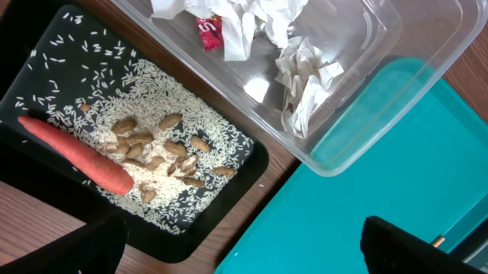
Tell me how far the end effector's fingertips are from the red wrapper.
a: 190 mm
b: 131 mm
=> a
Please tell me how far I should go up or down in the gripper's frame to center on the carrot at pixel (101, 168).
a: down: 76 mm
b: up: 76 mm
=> a
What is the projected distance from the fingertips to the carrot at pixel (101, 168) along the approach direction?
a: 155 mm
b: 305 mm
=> a
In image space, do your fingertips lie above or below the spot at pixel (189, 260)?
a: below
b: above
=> b
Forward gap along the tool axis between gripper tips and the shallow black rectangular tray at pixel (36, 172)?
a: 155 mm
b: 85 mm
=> a
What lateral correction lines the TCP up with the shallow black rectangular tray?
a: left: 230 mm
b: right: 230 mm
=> a
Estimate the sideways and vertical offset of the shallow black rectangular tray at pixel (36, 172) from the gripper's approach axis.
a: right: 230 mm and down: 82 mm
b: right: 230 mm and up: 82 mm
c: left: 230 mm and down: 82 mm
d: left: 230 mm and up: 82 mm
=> c
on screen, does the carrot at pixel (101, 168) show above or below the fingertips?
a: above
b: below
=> a
